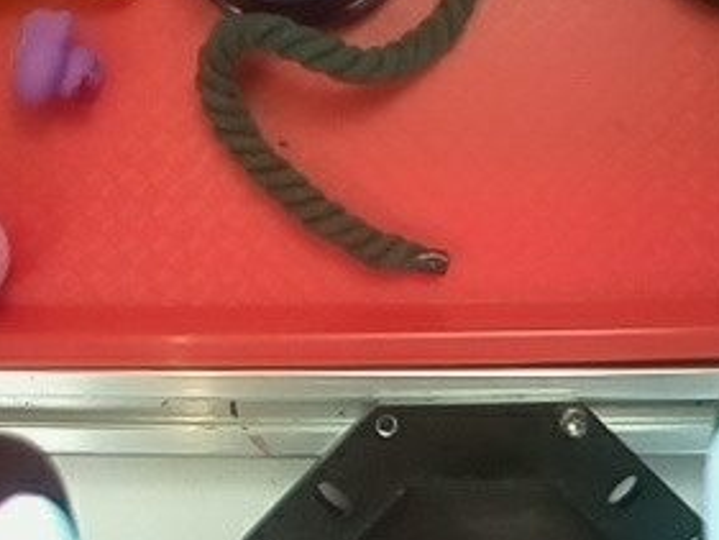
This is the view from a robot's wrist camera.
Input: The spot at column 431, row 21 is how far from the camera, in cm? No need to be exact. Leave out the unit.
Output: 27
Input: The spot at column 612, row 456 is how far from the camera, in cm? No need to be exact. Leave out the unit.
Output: 27
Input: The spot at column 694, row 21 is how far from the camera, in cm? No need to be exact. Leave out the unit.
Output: 28
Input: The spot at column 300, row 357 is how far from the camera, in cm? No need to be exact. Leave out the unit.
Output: 29
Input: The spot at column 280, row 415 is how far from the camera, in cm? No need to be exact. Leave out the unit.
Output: 29
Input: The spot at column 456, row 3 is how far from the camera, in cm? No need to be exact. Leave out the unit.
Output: 27
